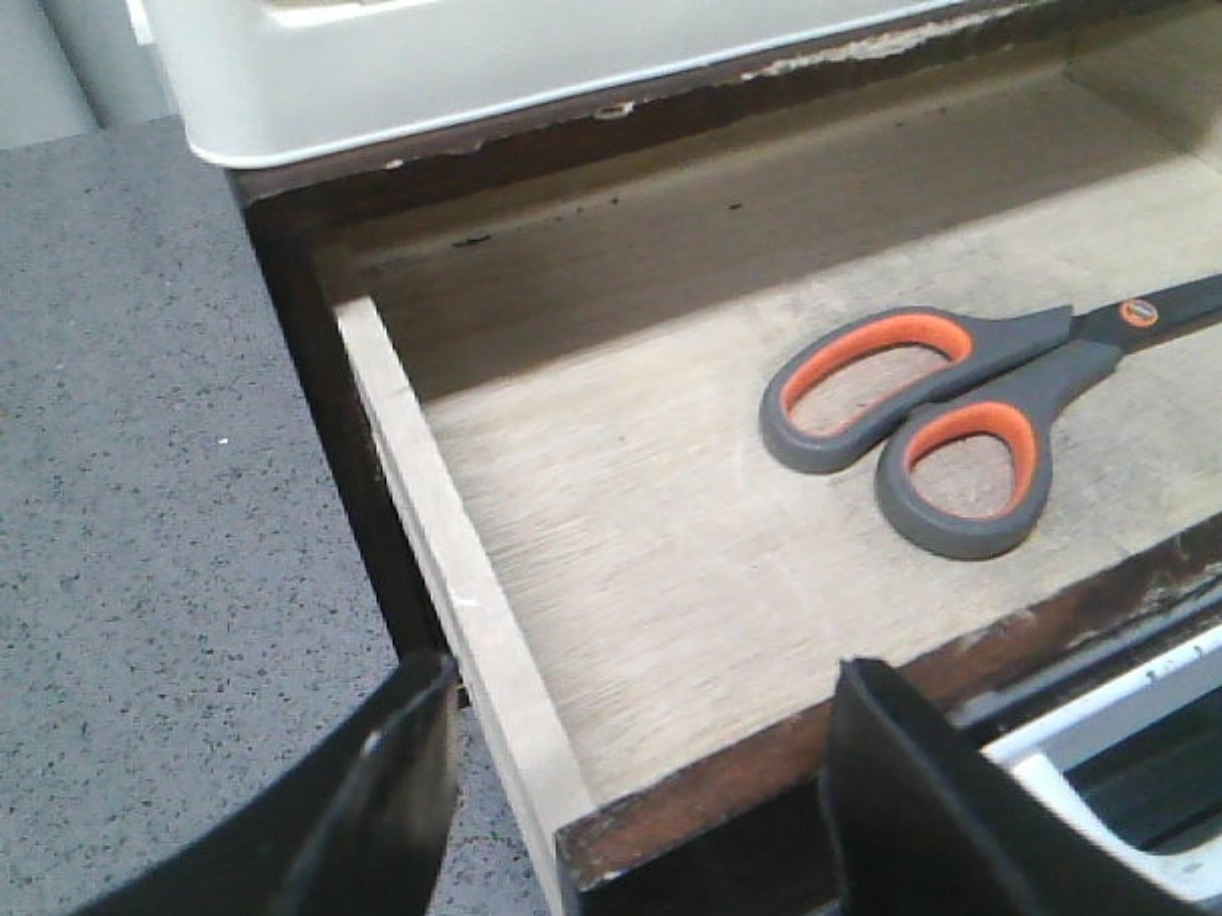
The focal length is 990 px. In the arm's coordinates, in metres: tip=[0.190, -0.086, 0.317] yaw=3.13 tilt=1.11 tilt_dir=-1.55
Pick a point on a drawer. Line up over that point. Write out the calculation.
Drawer: pixel (574, 313)
Spot straight below the gripper: (648, 819)
Gap right in the picture ≈ -0.025 m
Gap up in the picture ≈ 0.183 m
Picture right, in the arm's axes = (cos(yaw), sin(yaw)) = (cos(3.13), sin(3.13)) = (-1.000, 0.012)
Picture up, in the arm's axes = (-sin(yaw), cos(yaw)) = (-0.012, -1.000)
Move = gap right × picture right + gap up × picture up = -0.025 × (-1.000, 0.012) + 0.183 × (-0.012, -1.000) = (0.023, -0.183) m
New position = tip + move = (0.190, -0.086) + (0.023, -0.183) = (0.213, -0.269) m
Distance to move = √(0.023² + (-0.183)²) = 0.184 m
Lined up before moving (within 0.02 m)? 0.184 ≥ 0.02, so no
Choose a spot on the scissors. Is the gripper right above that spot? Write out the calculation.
Scissors: pixel (1013, 371)
Spot straight below the gripper: (648, 819)
Gap right in the picture ≈ 0.102 m
Gap up in the picture ≈ 0.154 m
Picture right, in the arm's axes = (cos(yaw), sin(yaw)) = (cos(3.13), sin(3.13)) = (-1.000, 0.012)
Picture up, in the arm's axes = (-sin(yaw), cos(yaw)) = (-0.012, -1.000)
Move = gap right × picture right + gap up × picture up = 0.102 × (-1.000, 0.012) + 0.154 × (-0.012, -1.000) = (-0.104, -0.153) m
New position = tip + move = (0.190, -0.086) + (-0.104, -0.153) = (0.086, -0.239) m
Distance to move = √((-0.104)² + (-0.153)²) = 0.185 m
Lined up (within 0.02 m)? 0.185 ≥ 0.02, so no
